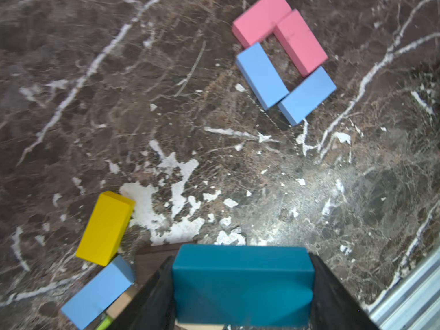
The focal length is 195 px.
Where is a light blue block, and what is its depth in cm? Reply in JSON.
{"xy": [97, 292], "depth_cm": 18.7}
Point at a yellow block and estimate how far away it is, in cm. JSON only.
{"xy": [105, 227], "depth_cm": 18.8}
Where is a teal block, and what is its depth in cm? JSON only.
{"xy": [243, 284], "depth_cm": 8.0}
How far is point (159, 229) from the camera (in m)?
0.21
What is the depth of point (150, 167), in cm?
20.7
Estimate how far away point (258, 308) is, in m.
0.08
